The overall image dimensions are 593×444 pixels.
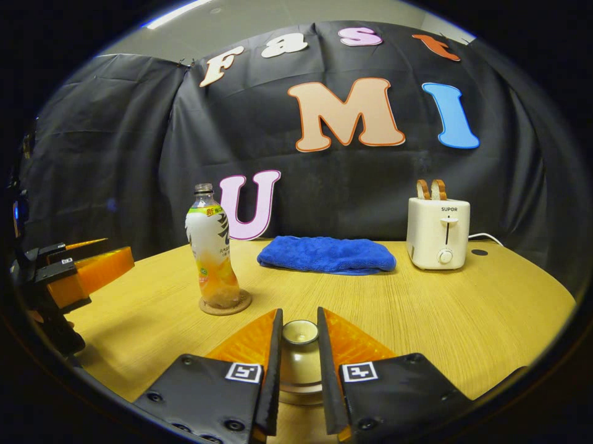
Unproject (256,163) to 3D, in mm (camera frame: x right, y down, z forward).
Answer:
(-164, -273, 763)

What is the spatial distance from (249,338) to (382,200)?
0.626 meters

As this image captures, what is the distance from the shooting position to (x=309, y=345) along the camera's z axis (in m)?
0.105

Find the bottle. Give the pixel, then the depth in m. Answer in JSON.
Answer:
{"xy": [210, 252], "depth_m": 0.254}

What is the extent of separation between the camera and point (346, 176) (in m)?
0.643

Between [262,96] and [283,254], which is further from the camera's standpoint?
[262,96]

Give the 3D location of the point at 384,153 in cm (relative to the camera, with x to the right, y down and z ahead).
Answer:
(29.0, -26.0, 57.1)

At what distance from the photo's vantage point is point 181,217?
0.991 metres

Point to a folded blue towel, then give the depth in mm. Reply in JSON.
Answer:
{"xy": [328, 253], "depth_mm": 455}

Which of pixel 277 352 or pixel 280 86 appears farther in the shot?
pixel 280 86

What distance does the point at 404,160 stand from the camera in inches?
21.51

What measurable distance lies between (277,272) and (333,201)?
1.228 feet

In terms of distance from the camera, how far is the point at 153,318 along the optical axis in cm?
21.2

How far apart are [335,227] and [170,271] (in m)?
0.565

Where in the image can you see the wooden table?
(461, 320)

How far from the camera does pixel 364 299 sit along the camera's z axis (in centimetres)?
28.0

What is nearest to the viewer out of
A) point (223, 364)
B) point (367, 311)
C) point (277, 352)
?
point (223, 364)

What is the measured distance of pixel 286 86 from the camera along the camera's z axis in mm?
637

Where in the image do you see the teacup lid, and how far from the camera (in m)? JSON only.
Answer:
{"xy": [301, 336], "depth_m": 0.114}

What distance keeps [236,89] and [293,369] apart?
3.665 feet

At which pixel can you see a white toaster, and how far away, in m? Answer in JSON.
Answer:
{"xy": [438, 233], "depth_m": 0.321}

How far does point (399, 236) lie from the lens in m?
0.609
